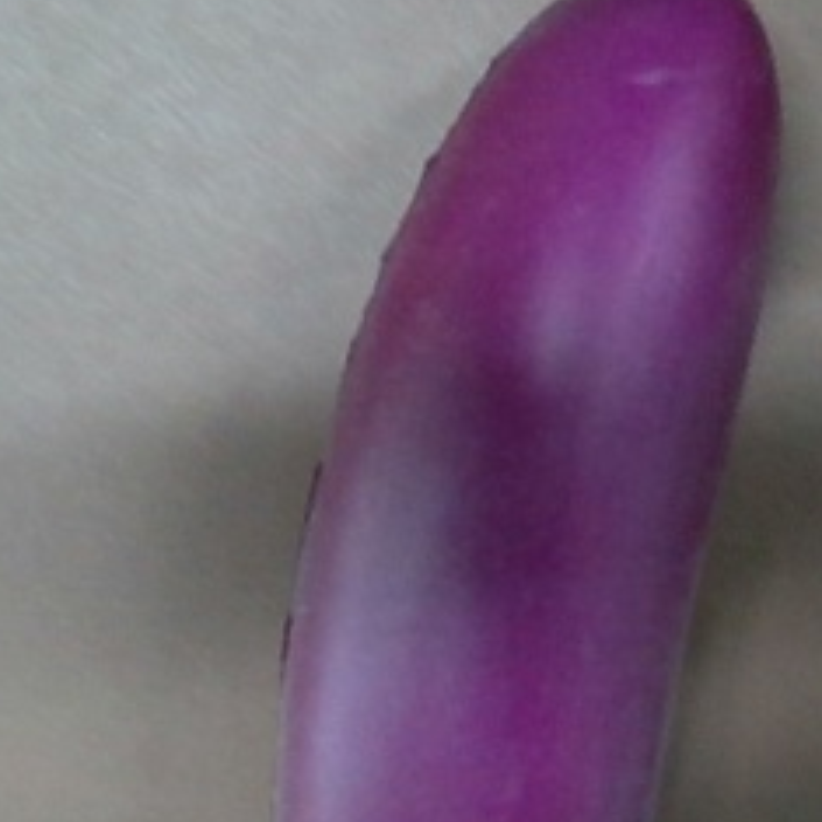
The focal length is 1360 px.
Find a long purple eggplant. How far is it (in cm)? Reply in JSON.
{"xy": [547, 362], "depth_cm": 11.6}
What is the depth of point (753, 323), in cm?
13.0
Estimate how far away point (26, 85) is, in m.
0.147
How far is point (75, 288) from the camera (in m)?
0.151
